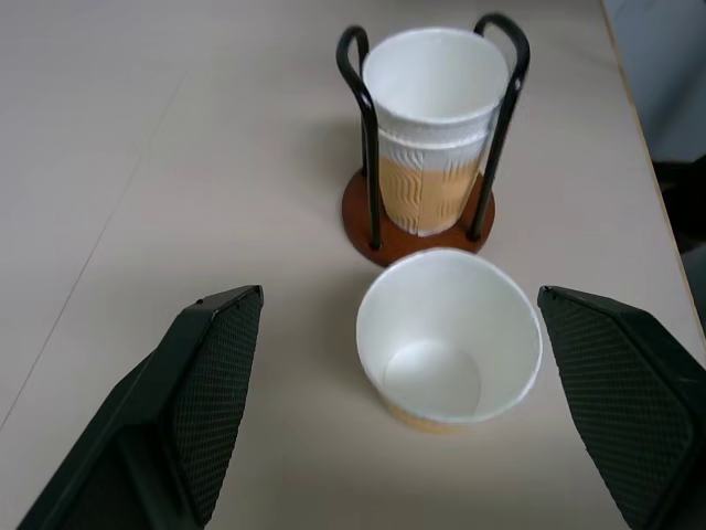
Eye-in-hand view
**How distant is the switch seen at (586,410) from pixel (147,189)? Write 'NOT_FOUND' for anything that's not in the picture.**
NOT_FOUND

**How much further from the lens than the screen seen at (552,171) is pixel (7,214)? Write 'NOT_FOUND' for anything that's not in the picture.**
NOT_FOUND

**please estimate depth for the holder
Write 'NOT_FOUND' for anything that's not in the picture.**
Approx. 201 mm

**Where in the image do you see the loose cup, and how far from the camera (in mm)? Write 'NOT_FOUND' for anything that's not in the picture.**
(448,337), 237 mm

